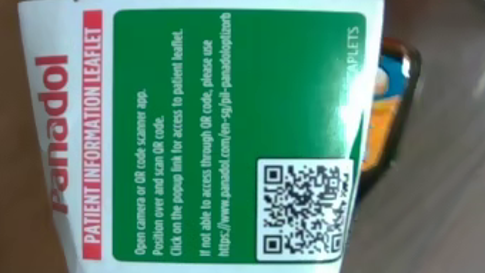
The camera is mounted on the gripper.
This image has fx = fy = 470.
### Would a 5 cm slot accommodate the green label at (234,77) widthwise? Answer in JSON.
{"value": true}

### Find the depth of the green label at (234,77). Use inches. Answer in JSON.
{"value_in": 2.4}

